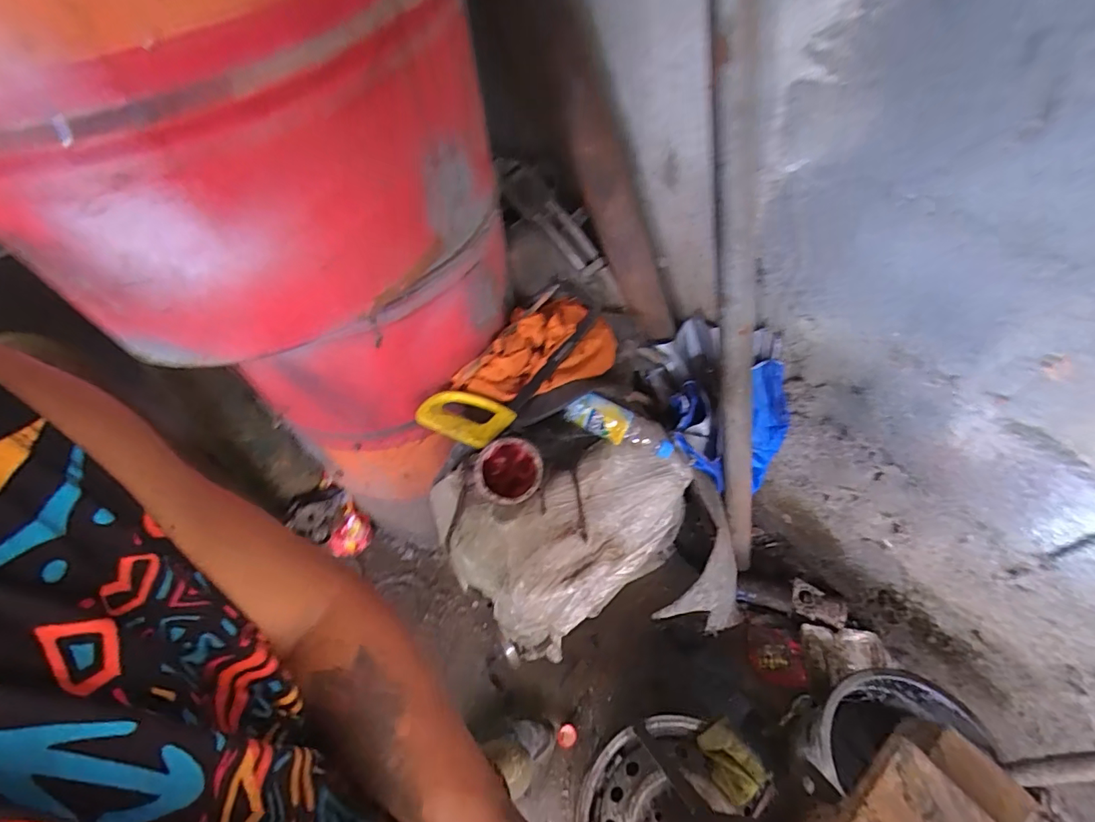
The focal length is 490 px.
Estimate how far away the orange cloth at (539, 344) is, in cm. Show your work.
Opposite edges: (450, 381), (613, 329)
Actual span: about 31.9 cm
Span in pixels = sqrt((613 - 450)^2 + (381 - 329)^2) = 171 px
Depth = focal length * actual span / span in pixels = 490 * 31.9 / 171 = 91.4 cm
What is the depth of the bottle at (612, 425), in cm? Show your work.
Opposite edges: (570, 403), (673, 454)
Actual span: about 20.8 cm
Span in pixels = sqrt((673 - 570)^2 + (454 - 403)^2) = 115 px
Depth = focal length * actual span / span in pixels = 490 * 20.8 / 115 = 88.6 cm
